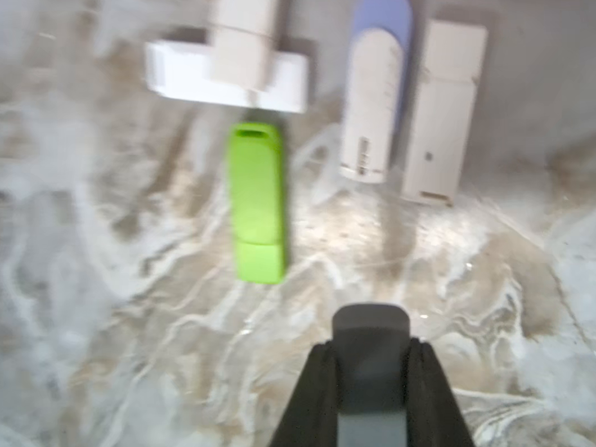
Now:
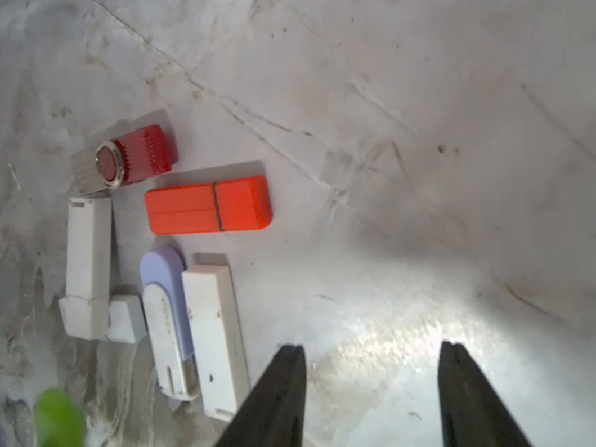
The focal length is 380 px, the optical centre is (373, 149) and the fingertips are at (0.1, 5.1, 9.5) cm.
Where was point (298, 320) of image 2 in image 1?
[560, 103]
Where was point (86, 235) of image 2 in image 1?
out of view
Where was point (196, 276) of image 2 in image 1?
[455, 27]
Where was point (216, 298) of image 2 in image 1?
[478, 59]
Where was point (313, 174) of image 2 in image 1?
out of view
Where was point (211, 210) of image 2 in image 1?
out of view
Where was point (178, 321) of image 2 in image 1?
[399, 84]
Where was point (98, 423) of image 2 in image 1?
[166, 220]
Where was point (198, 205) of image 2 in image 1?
out of view
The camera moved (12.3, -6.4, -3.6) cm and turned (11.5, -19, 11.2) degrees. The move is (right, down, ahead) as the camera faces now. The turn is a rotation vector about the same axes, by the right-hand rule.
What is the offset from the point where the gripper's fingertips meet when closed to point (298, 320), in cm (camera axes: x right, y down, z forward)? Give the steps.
Same point in image 1: (560, 103)
Lens distortion: small
Corrected for the turn = (560, 103) rotated by (-11.5, 19, -11.2) degrees = (740, 119)
Shift in x = 740 − 298 = 442 px
Pixels from centre = 740 − 373 = 367 px
Depth = (focal length × move right − pixels from centre × move ahead) / shift = (380 × 12.3 − 367 × (-3.6)) / 442 = (4674 − (-1321.2)) / 442 = 5995.2 / 442 = 13.6 cm
Right of the camera ≈ -2.7 cm
Down from the camera ≈ 5.7 cm
From the fingertips = (right, down, depth) − fingertips = (-2.7, 5.7, 13.6) − (0.1, 5.1, 9.5) = (-2.8, 0.6, 4.1) cm
Is that point where the fingertips would close? no
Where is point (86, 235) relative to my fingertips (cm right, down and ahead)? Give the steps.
Same point in image 1: out of view, so can't triangulate
Depth ≈ 16.3 cm
Right of the camera ≈ -12.4 cm
Down from the camera ≈ 3.5 cm
From the fingertips = (right, down, depth) − fingertips = (-12.4, 3.5, 16.3) − (0.1, 5.1, 9.5) = (-12.5, -1.6, 6.8) cm
Is that point where the fingertips would close? no
